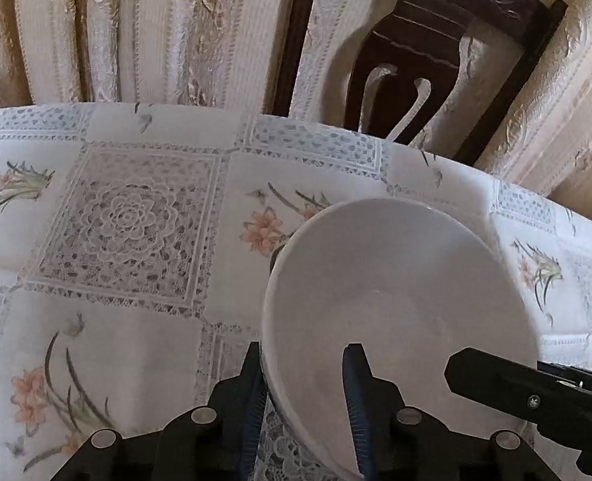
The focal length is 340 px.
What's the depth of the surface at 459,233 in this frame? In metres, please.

0.137

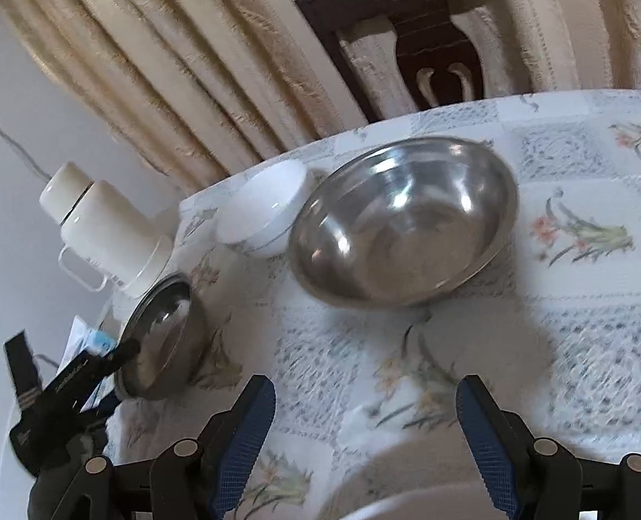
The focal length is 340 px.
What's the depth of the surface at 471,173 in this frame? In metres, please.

0.223

